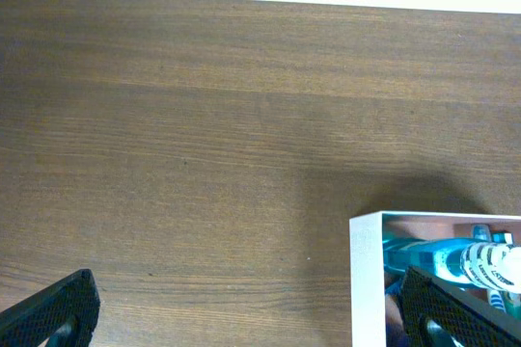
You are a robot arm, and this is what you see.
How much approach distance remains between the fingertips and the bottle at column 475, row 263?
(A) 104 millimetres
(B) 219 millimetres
A

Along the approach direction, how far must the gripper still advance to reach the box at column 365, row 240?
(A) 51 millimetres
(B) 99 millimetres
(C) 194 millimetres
C

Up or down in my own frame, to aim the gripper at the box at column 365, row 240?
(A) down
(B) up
A

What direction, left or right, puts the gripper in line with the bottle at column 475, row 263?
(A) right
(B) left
A

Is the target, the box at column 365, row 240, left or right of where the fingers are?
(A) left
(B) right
B

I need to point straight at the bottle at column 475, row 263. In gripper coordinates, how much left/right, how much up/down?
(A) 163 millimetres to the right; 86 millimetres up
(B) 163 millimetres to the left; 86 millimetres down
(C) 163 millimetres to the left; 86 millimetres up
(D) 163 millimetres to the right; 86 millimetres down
D

